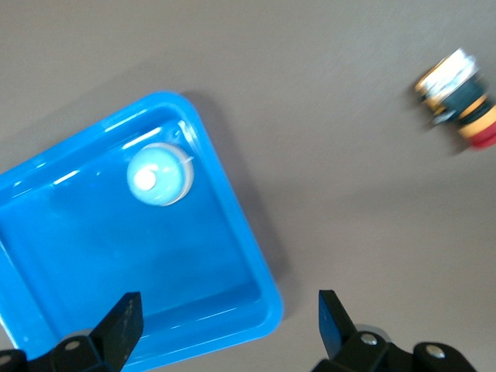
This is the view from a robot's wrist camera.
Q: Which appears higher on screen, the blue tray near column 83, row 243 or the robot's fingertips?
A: the blue tray near column 83, row 243
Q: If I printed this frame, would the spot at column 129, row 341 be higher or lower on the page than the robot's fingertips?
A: lower
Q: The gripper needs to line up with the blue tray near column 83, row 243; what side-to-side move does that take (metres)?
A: 0.181 left
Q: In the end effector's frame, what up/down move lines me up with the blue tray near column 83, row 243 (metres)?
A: 0.027 down
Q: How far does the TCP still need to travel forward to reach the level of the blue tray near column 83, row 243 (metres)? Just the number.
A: 0.182
